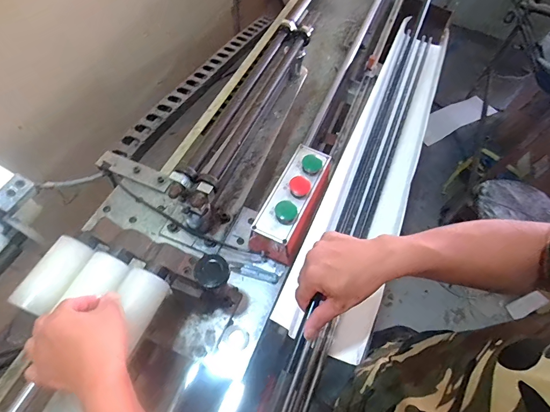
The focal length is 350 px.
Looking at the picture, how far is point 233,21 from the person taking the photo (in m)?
1.913

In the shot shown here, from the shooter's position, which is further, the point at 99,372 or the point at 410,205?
the point at 410,205

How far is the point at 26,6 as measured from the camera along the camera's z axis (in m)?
1.199

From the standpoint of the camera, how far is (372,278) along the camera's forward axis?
1.286 ft

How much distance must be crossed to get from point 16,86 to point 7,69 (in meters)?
0.058

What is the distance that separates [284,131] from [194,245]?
0.455 meters

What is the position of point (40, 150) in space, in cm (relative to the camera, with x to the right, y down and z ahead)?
(-90.3, -21.5, 138.8)

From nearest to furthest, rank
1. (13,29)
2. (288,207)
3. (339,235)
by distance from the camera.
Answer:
(339,235)
(288,207)
(13,29)

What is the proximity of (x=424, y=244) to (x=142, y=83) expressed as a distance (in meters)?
1.346

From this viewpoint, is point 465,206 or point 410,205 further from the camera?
point 410,205

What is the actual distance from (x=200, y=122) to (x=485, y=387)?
0.856 m

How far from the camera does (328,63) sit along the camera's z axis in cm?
115.8

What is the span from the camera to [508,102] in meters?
1.883

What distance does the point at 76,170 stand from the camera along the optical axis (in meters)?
1.476

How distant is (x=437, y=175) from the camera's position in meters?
1.797

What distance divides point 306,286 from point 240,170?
42.9 cm

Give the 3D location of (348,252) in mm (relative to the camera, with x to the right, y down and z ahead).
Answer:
(87, 55, 405)

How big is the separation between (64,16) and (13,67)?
254 millimetres

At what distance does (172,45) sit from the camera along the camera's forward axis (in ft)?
4.477

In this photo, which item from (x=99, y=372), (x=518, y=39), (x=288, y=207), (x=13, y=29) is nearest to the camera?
(x=99, y=372)

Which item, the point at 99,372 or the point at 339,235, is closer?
the point at 99,372

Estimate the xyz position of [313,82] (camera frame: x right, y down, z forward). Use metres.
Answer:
(0.120, -0.376, 1.057)

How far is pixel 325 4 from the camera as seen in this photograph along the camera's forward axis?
1348 mm
